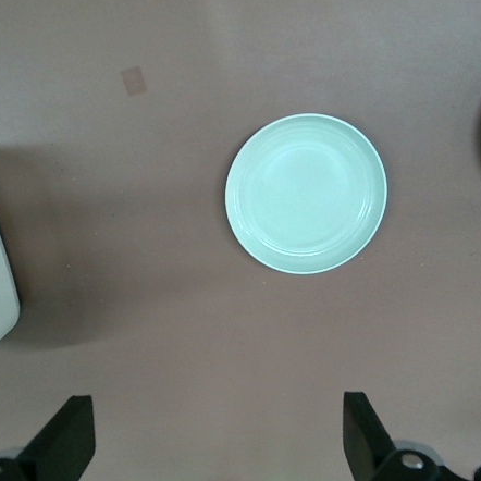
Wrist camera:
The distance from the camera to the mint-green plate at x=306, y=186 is 0.530 meters.
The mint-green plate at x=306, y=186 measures 0.201 meters across.
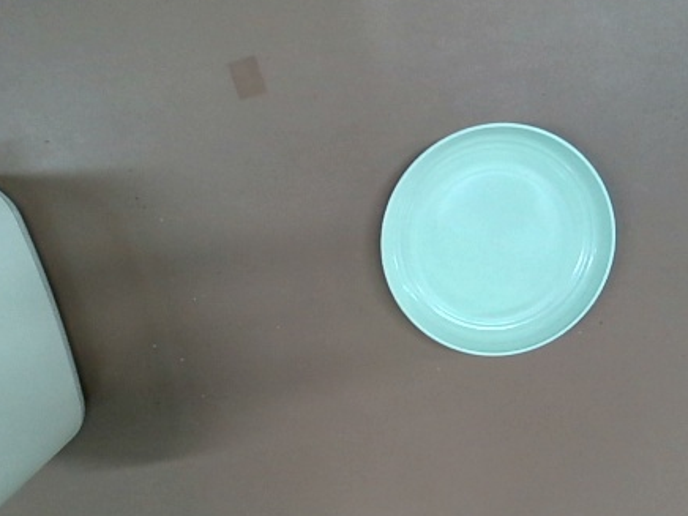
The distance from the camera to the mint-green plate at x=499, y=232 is 0.530 meters.
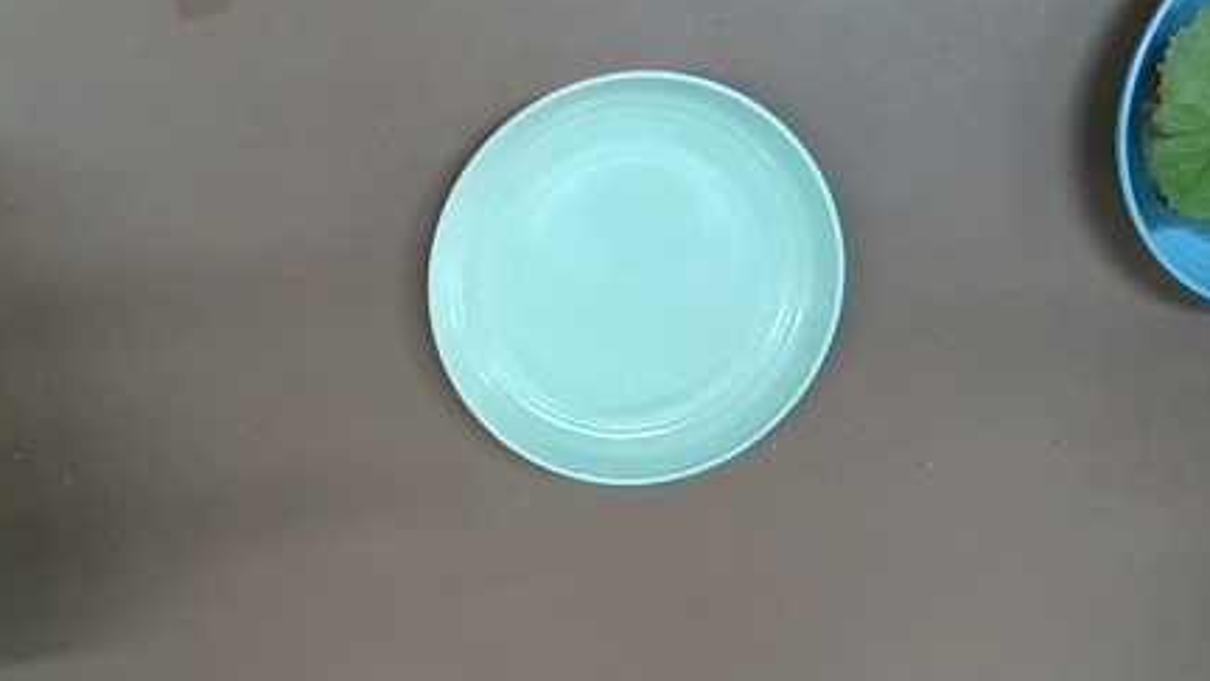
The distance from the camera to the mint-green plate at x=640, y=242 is 0.527 meters.
